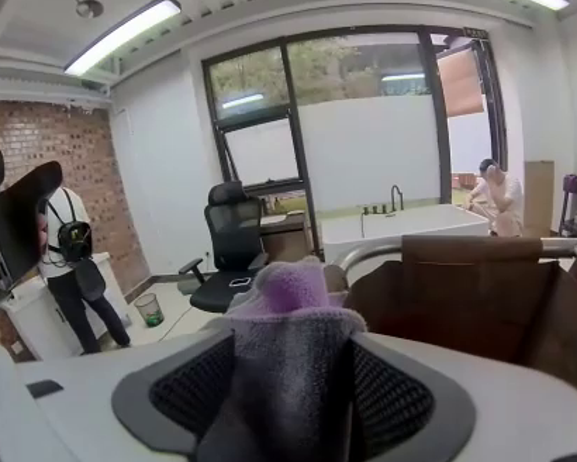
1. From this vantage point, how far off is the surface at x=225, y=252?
Depth: 67.4 in.
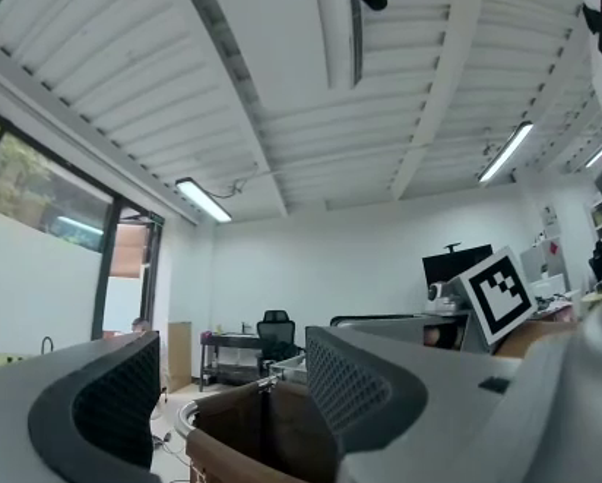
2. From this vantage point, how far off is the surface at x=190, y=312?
Depth: 135.0 in.
